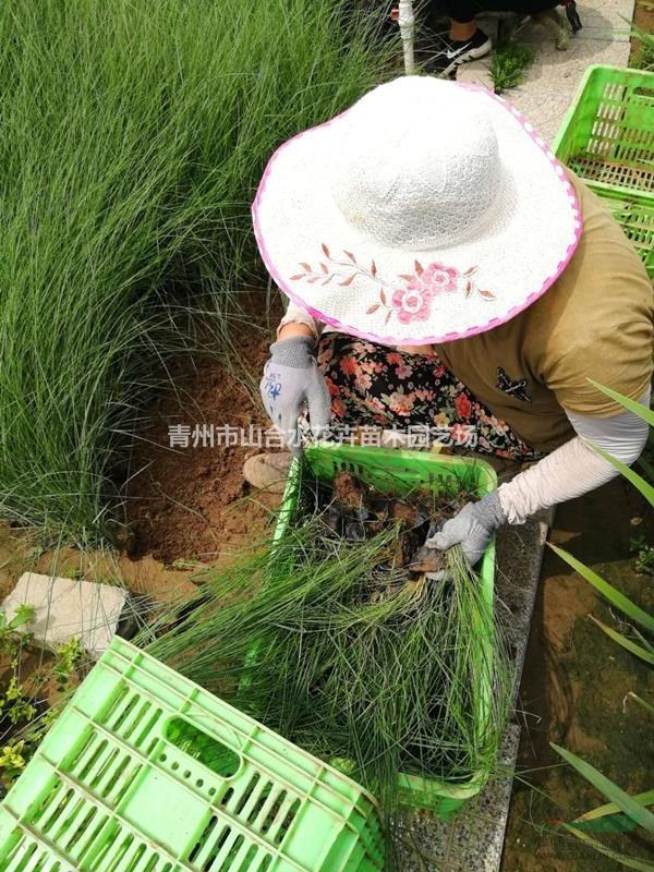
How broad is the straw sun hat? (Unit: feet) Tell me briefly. I'd estimate 1.2 feet.
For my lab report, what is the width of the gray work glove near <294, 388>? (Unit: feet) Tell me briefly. 0.3 feet wide.
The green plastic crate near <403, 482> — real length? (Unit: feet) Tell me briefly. About 1.7 feet.
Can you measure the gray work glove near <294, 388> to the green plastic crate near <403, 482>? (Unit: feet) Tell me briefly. My estimate is 0.7 feet.
